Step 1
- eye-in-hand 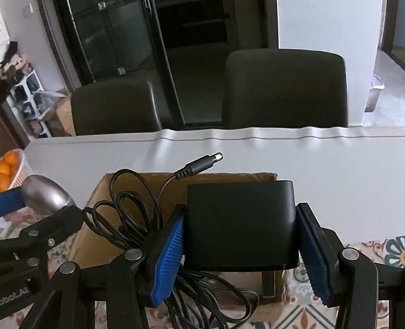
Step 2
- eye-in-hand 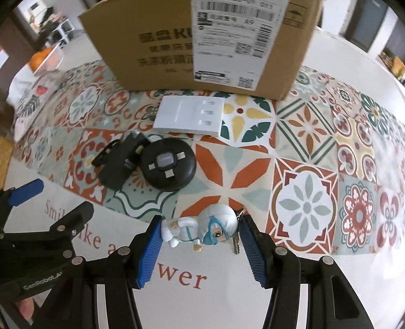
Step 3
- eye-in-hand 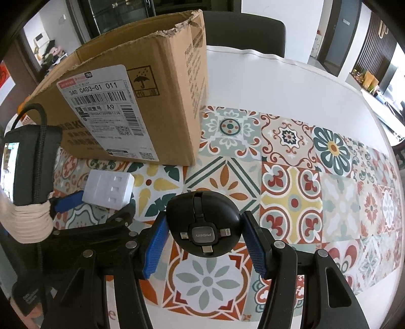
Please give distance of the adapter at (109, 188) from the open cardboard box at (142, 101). about 0.127 m
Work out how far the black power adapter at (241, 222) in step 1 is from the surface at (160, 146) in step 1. about 0.493 m
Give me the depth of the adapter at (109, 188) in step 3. about 0.169 m
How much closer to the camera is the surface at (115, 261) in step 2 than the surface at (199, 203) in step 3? 0.043 m
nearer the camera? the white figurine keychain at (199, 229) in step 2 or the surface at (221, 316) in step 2 the white figurine keychain at (199, 229) in step 2
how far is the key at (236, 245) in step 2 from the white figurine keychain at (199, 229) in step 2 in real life about 0.072 m
